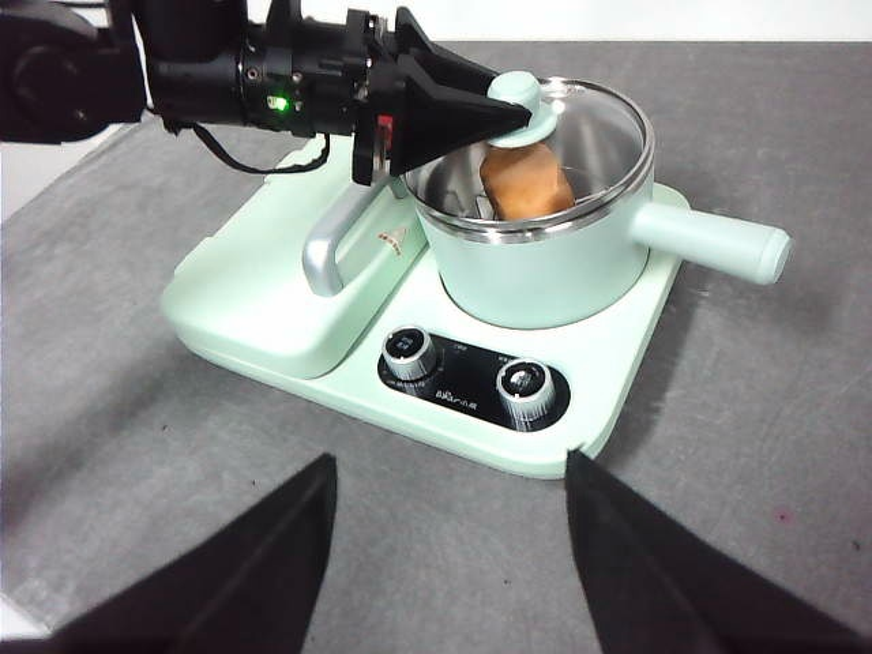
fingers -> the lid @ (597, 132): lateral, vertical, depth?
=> 9.9 cm right; 4.3 cm up; 32.2 cm forward
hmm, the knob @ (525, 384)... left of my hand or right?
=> right
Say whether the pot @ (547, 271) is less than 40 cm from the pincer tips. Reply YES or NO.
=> YES
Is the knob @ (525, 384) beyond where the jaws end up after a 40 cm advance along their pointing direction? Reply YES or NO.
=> NO
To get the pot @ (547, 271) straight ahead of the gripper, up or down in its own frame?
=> down
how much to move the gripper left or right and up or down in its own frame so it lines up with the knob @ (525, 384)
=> 4.5 cm right; 9.1 cm down
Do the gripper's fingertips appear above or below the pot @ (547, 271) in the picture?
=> below
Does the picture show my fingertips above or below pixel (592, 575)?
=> above
